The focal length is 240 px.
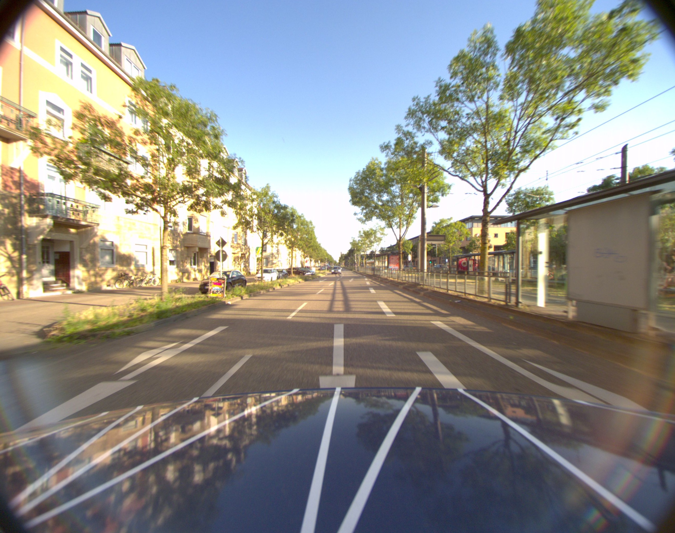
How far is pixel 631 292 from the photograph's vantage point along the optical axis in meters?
3.82

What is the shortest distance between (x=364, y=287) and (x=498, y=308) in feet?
34.0

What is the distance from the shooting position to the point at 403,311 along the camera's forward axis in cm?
840

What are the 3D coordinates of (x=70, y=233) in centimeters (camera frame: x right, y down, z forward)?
(-1523, -200, 1345)

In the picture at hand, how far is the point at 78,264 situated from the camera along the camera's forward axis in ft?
45.4

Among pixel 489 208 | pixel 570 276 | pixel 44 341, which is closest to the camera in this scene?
pixel 570 276

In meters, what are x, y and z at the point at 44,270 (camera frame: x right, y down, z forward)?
(-16.38, 0.07, 13.20)

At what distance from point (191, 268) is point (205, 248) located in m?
2.77

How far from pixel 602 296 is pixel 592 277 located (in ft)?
1.23

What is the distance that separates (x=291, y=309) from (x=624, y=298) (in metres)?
8.55

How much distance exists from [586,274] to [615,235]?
2.67ft

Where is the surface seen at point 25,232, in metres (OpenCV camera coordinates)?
(-15.19, -1.78, 11.49)

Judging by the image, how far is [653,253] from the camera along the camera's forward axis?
3592mm

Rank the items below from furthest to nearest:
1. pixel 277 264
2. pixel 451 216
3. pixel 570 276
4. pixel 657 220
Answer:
1. pixel 277 264
2. pixel 451 216
3. pixel 570 276
4. pixel 657 220

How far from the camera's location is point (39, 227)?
38.2ft

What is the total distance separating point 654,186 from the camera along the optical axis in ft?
11.8

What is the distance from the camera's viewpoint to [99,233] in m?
15.1

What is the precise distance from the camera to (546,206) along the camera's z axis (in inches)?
768

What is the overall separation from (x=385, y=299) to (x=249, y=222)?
1664cm

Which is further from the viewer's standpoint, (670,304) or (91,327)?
(670,304)

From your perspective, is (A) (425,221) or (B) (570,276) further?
(A) (425,221)

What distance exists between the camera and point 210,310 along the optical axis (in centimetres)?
909
